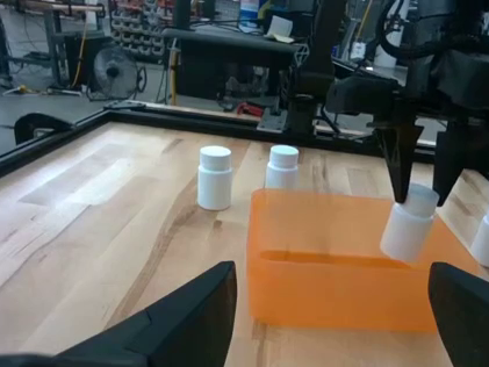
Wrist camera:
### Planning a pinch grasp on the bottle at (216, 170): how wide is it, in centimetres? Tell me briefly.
The width across the bottle at (216, 170) works out to 3.8 cm.

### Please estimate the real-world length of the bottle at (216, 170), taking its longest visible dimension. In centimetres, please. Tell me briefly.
In real life, the bottle at (216, 170) is about 7.3 cm long.

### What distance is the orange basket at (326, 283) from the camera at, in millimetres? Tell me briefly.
In camera coordinates, the orange basket at (326, 283) has a depth of 282 mm.

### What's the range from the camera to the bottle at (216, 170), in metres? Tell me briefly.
The camera sees the bottle at (216, 170) at a depth of 0.429 m.

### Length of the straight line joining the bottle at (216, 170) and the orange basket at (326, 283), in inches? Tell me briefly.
Between the bottle at (216, 170) and the orange basket at (326, 283), the distance is 8.4 in.

